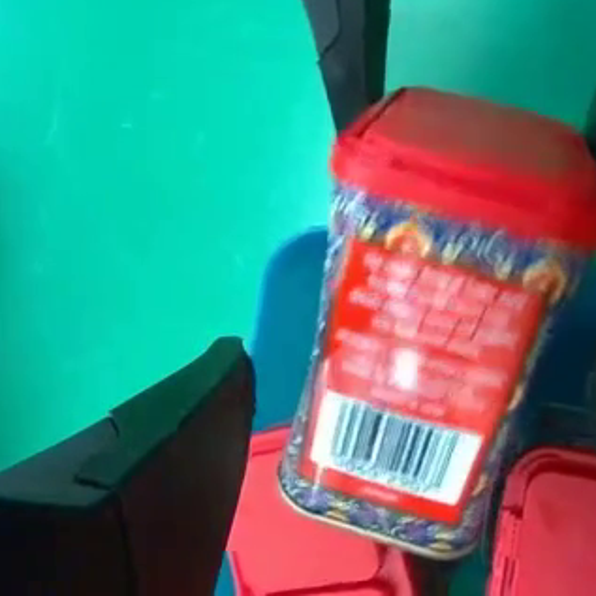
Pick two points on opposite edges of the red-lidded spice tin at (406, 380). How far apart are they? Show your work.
Physical span ≈ 8.9 cm
Edges: (356, 533), (499, 105)
Span in pixels = √((499 - 356)² + (533 - 105)²) = 451 px
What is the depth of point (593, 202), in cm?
9.4
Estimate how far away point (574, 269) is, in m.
0.096
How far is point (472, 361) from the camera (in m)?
0.102
